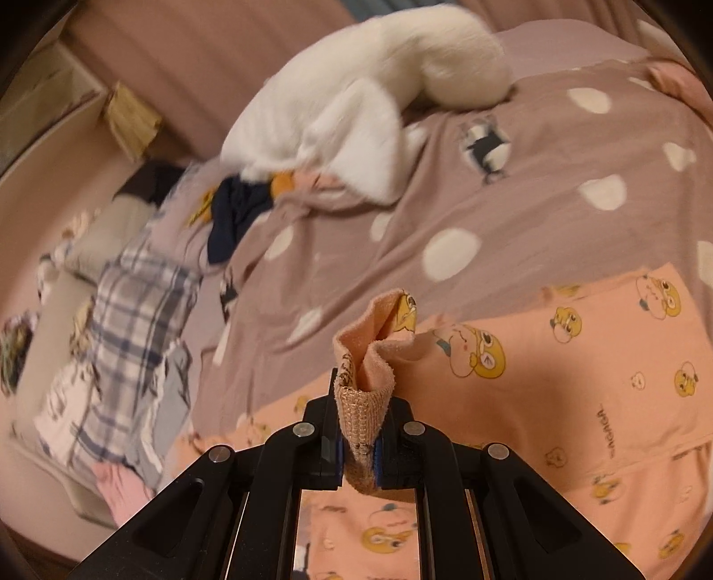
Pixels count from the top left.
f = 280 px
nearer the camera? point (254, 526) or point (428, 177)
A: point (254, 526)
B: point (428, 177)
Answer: A: point (254, 526)
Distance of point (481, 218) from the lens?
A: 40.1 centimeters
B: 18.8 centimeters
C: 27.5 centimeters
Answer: C: 27.5 centimeters
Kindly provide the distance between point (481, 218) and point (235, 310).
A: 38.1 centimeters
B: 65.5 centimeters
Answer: A: 38.1 centimeters
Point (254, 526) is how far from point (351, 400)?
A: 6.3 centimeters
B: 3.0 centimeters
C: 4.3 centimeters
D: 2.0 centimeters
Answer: C: 4.3 centimeters
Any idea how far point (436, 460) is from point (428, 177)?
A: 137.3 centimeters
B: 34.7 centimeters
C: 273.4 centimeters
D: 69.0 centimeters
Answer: B: 34.7 centimeters
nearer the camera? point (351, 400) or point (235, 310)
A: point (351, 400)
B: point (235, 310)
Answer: A: point (351, 400)
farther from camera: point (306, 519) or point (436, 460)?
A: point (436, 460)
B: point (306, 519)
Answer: B: point (306, 519)
